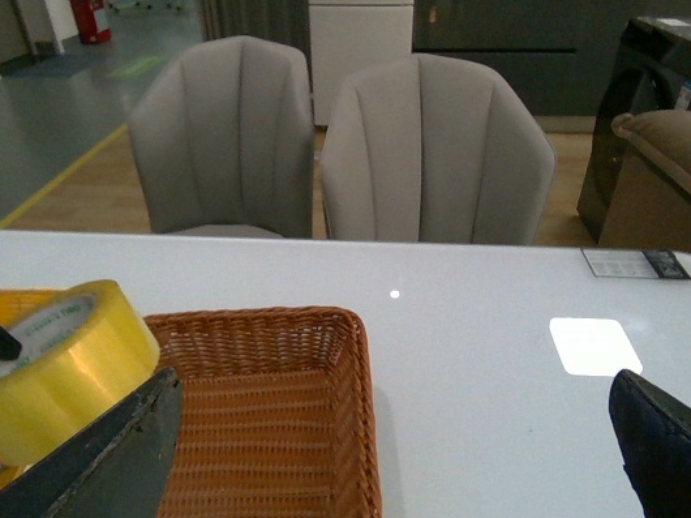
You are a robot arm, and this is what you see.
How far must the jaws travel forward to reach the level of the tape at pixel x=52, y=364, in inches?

4.6

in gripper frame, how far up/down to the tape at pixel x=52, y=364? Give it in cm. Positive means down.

9.6

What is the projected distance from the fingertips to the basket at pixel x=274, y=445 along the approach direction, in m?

0.252

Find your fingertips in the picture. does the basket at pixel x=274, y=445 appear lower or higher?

lower

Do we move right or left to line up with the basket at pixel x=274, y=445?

left

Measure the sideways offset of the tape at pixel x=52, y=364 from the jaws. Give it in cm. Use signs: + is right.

-15.3

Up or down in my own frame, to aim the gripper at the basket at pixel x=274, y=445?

down

